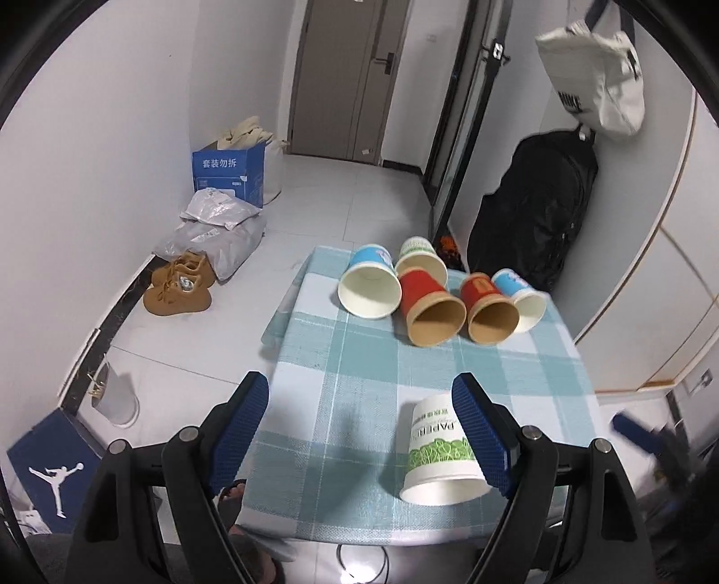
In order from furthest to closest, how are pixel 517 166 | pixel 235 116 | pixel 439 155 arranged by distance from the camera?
1. pixel 439 155
2. pixel 235 116
3. pixel 517 166

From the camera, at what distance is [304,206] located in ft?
4.712

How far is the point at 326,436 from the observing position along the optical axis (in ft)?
0.717

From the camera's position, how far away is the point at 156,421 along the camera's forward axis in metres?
0.526

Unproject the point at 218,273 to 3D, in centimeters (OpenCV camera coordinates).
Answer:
(-47.5, -11.3, 85.3)

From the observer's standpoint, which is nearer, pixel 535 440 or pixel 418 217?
pixel 535 440

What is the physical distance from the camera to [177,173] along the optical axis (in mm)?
861

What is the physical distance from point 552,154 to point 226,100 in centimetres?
149.0

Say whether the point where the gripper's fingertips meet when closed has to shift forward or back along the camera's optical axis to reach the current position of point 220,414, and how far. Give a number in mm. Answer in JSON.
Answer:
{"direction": "back", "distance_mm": 52}

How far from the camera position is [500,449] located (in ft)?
0.218

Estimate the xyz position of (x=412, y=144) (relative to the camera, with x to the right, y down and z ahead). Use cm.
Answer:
(47.7, -141.4, 209.4)

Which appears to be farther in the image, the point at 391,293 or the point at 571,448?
the point at 391,293

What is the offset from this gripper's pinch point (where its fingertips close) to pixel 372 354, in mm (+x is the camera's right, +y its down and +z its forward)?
(16, 16, 162)

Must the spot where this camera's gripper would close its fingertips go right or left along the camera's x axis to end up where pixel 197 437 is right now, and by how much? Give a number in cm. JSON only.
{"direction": "left", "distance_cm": 4.8}

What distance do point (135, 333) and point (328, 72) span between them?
2292 mm

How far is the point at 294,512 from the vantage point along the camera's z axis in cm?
16.4

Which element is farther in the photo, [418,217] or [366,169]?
[366,169]

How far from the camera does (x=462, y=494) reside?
7.51 inches

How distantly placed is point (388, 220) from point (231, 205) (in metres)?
0.842

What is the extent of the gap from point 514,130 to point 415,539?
1.126 metres

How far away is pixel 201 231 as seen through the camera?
0.921 m

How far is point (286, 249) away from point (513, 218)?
2.899 feet

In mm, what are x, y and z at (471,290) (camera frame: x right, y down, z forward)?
(148, -21, 340)

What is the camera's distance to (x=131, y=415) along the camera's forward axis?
1.592 feet

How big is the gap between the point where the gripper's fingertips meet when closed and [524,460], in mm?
86

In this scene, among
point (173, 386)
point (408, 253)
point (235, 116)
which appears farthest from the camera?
point (235, 116)

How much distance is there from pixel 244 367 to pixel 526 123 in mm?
1185
